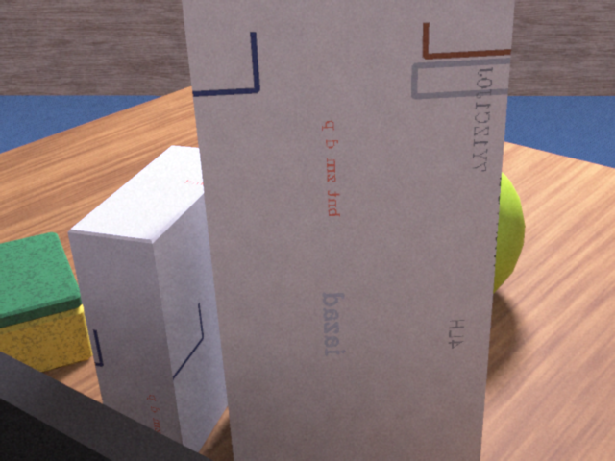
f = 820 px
how far away is the point at (187, 115) from the camera in this shot
[cm] Round it.
About 58 centimeters
So how far is the point at (316, 301) from the box seen at (154, 300)? [cm] Round it.
About 6 centimeters
What's the distance to the box seen at (154, 300) from the camera position? [cm] Round it.
About 24 centimeters
Please tell me the depth of the point at (469, 306) as seen from the camera. [cm] Round it.
About 21 centimeters
distance from camera to the point at (543, 349)? [cm] Round it.
About 32 centimeters
I'd like the distance from the camera to the point at (409, 128). [cm] Round it.
About 19 centimeters
